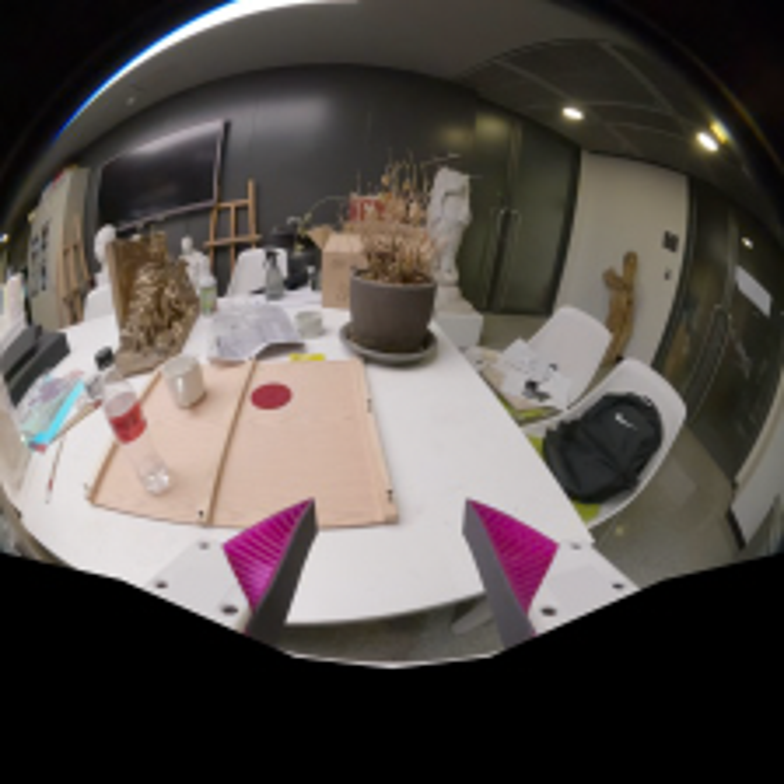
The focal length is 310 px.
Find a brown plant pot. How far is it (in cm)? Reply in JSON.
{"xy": [386, 316], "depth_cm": 70.9}
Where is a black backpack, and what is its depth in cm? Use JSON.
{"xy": [596, 456], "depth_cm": 80.8}
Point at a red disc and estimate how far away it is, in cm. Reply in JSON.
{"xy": [274, 397], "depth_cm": 60.9}
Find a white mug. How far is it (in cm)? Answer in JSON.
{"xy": [183, 376], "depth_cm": 50.0}
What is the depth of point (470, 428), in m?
0.595
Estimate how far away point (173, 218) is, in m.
1.811
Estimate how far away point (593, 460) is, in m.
0.809
